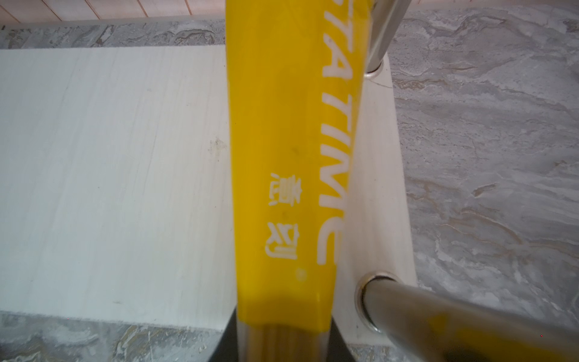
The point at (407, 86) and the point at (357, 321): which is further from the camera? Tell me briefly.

The point at (407, 86).

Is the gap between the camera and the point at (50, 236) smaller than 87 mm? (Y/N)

N

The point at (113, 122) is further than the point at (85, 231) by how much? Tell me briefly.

About 22 mm.

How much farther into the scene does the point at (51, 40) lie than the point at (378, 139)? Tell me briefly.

It's 137 mm deeper.

